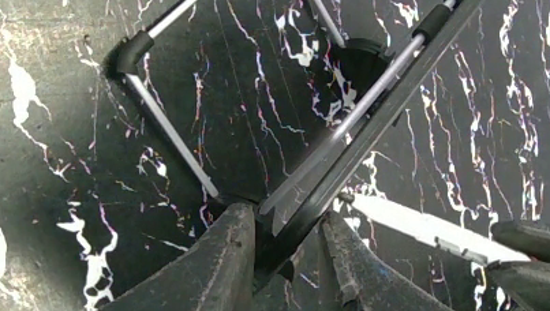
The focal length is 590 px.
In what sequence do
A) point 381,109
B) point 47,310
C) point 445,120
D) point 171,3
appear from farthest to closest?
point 445,120 → point 171,3 → point 47,310 → point 381,109

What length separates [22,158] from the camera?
0.925 feet

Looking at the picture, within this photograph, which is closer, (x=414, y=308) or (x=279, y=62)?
(x=414, y=308)

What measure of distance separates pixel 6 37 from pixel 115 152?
0.251 feet

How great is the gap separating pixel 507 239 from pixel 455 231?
0.022m

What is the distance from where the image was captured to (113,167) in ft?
1.027

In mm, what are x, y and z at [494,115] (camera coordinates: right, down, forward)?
(218, -40, 577)

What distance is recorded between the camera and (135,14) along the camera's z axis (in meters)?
0.321

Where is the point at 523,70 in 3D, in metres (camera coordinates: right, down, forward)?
(0.264, -0.091, 0.616)

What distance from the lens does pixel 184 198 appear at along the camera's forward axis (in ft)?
1.119

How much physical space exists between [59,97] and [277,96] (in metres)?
0.144

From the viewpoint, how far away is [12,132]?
280mm

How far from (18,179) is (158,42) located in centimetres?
10.5

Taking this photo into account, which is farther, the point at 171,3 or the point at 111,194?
the point at 171,3

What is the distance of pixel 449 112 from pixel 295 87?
0.617 feet

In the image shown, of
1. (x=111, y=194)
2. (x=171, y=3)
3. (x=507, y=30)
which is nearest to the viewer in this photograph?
(x=111, y=194)

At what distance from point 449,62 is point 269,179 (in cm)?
23.4

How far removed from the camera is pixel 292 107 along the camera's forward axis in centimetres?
39.7

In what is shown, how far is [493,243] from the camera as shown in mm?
215

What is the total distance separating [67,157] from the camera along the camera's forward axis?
297 mm

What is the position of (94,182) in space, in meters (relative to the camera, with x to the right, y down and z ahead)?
(-0.092, 0.014, 0.306)

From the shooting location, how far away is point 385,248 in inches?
18.14

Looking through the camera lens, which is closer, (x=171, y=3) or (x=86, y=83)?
(x=86, y=83)
